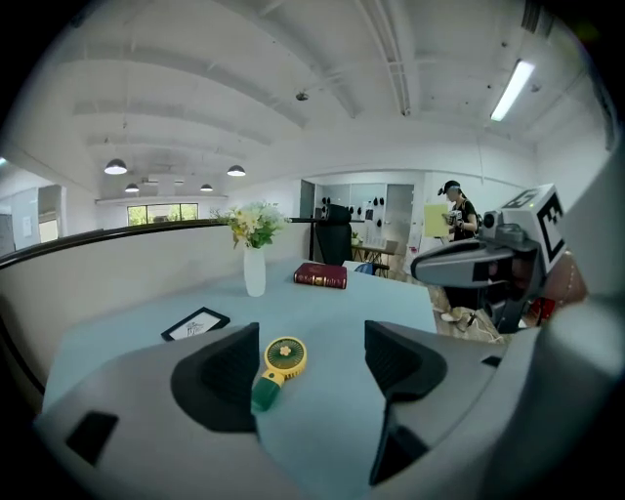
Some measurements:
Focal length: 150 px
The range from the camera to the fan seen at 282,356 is 229 millimetres.
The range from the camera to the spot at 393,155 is 2431 millimetres.
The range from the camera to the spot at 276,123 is 3049 millimetres.
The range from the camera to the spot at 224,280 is 577 millimetres.
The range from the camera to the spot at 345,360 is 260 millimetres.
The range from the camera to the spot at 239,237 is 382 millimetres.
